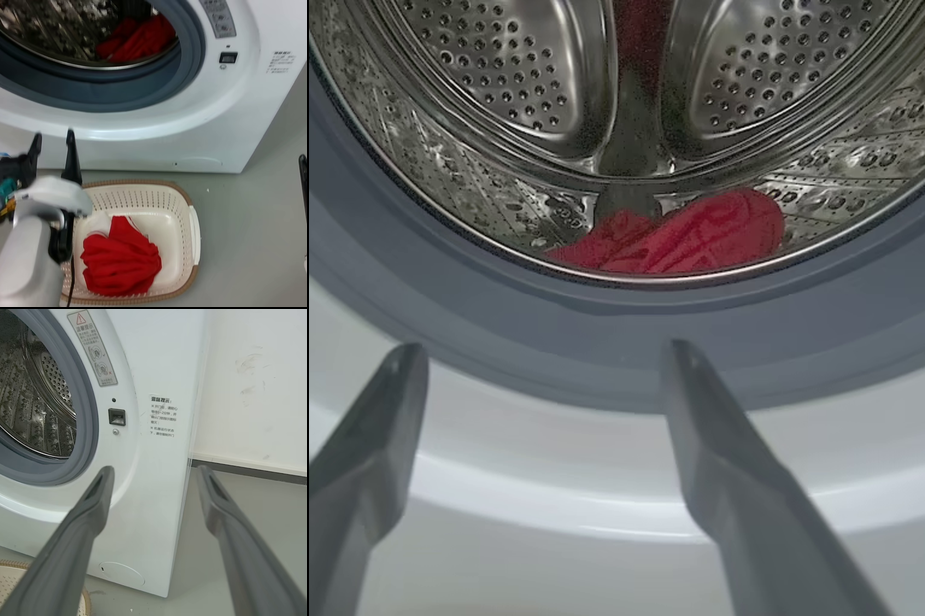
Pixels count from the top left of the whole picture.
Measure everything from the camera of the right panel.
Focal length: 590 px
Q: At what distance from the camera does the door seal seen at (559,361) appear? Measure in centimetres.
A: 25.8
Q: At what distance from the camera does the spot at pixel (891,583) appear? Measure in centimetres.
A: 33.2
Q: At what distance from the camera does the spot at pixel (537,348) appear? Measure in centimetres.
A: 25.7
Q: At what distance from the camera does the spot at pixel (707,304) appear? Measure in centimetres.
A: 30.6
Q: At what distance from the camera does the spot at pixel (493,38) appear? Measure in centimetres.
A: 54.9
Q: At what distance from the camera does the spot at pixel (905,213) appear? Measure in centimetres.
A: 27.6
